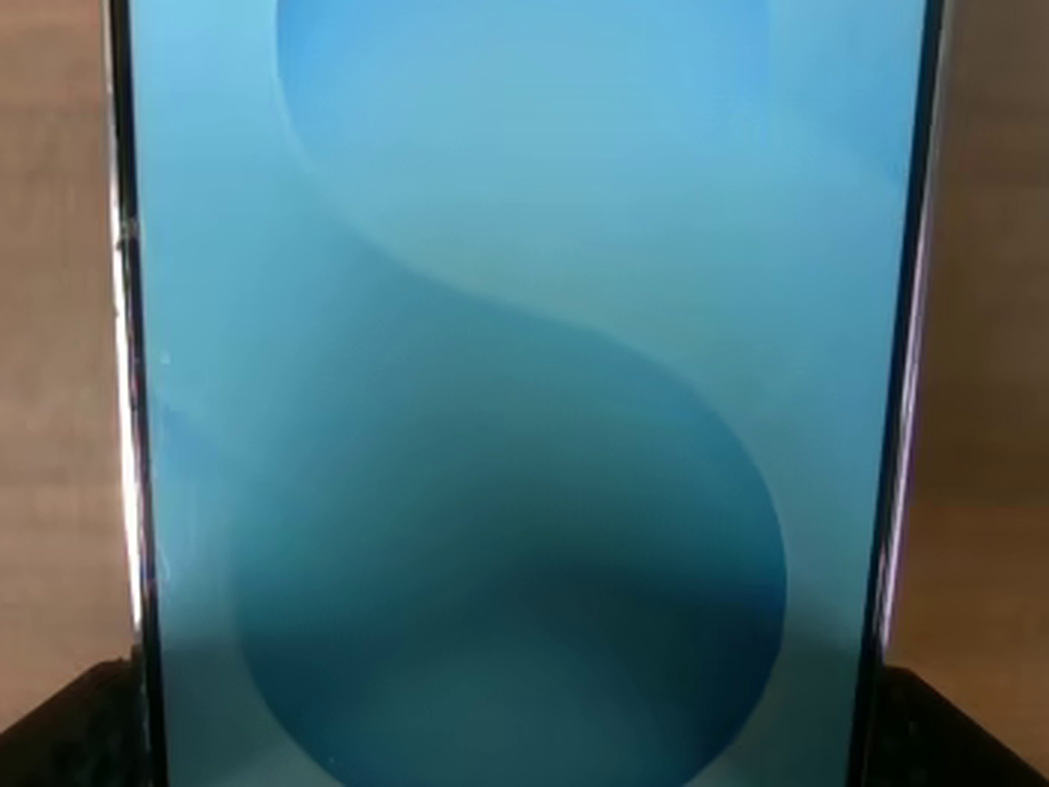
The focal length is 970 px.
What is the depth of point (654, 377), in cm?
7.8
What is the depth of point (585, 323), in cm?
7.7
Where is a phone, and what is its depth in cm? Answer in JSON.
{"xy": [525, 67], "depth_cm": 7.3}
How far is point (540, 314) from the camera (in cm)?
7.7
